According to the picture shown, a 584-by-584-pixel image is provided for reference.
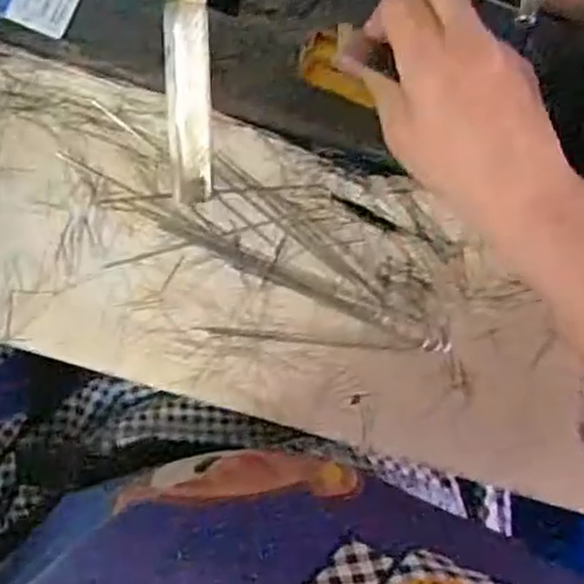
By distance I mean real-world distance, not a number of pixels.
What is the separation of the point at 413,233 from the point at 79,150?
203mm

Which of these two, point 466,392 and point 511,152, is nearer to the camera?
point 511,152

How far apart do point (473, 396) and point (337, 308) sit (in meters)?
0.099

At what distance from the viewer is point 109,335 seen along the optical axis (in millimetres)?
404

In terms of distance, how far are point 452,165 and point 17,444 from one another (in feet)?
0.995

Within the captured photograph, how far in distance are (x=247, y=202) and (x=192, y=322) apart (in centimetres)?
7.7

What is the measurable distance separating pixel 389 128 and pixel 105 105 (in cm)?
16.2

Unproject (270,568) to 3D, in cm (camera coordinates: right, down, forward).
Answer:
(-0.9, 9.7, 27.1)

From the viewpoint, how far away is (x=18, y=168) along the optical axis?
15.34 inches

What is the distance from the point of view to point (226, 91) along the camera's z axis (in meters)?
0.407

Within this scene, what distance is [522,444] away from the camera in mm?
466

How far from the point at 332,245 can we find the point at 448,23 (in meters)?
0.146

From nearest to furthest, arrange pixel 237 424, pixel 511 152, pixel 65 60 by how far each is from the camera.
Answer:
pixel 511 152 → pixel 65 60 → pixel 237 424

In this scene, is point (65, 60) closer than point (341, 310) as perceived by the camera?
Yes

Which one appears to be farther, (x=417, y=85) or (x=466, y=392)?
(x=466, y=392)

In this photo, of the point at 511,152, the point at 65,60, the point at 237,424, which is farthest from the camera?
the point at 237,424

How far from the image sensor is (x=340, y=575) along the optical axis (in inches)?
10.79

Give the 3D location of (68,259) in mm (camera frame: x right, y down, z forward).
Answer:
(-126, -19, 398)

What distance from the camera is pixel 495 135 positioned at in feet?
1.076

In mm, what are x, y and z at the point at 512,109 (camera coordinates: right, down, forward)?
(97, -82, 332)

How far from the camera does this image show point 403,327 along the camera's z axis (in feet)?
1.470

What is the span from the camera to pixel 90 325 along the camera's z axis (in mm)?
402

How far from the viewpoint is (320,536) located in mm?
291
